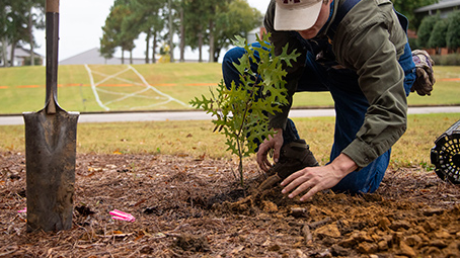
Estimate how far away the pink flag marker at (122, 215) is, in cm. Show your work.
Edge pixels: (109, 213), (135, 218)
True size parallel to the image plane ≈ 16.5 cm
Size in the image = √((135 − 109)² + (218 − 213)²) = 26 px
Focal length ≈ 430 px
Distance = focal length × true size ÷ size in the image = 430 × 16.5 ÷ 26 = 272.9 cm
